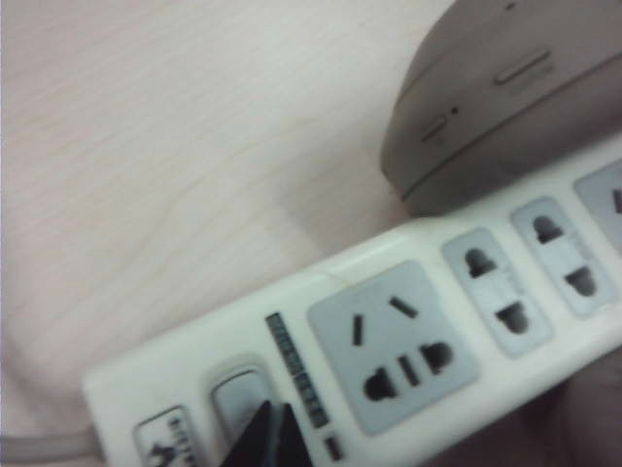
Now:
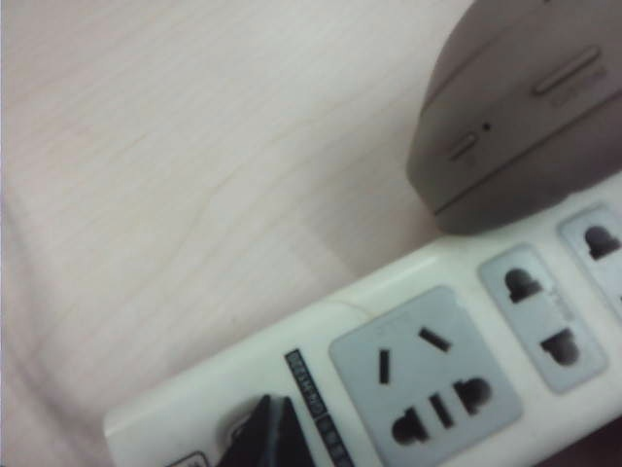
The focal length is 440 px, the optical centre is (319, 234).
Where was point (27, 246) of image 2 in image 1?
out of view
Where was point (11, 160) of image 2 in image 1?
out of view
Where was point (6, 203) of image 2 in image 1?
out of view
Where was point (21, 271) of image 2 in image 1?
out of view
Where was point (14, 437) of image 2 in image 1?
out of view
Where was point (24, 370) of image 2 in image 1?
out of view
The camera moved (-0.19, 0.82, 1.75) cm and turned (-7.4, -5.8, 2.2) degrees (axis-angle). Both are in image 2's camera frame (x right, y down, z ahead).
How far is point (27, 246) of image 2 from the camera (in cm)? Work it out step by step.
Match in image 1: out of view, so can't triangulate
Depth by eye ≈ 13.1 cm
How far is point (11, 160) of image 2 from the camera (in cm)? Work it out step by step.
Match in image 1: out of view, so can't triangulate
Depth by eye ≈ 13.6 cm
